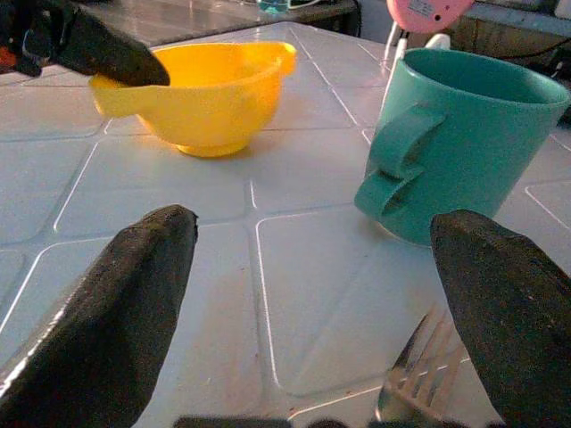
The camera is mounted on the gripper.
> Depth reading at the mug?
150 millimeters
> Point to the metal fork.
(420, 374)
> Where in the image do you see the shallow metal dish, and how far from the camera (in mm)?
shallow metal dish not visible
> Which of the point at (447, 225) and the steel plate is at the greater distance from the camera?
steel plate not visible
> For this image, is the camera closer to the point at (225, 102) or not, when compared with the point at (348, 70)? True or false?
true
